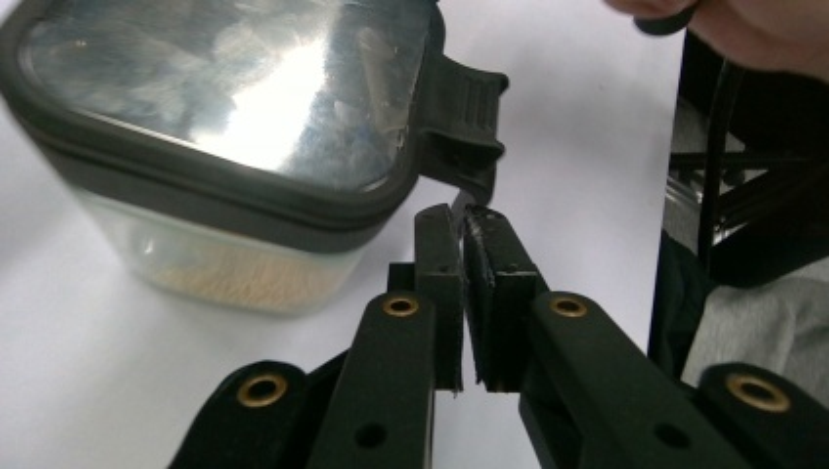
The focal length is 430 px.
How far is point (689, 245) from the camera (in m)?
1.270
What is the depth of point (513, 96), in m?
0.234
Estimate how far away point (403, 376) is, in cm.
5.8
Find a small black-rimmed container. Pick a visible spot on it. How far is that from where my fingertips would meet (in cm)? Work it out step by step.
Where the fingertips would meet: pixel (452, 242), depth: about 11.2 cm
Small black-rimmed container: pixel (239, 124), depth: about 7.5 cm
Ahead = object depth - fingertip depth = 7.5 - 11.2 = -3.7 cm
Right of the fingertips: about -4.1 cm
Down from the fingertips: about -2.2 cm
Total distance = sqrt(ahead^2 + right^2 + down^2) = sqrt((-3.7)^2 + (-4.1)^2 + (-2.2)^2) = 5.9 cm
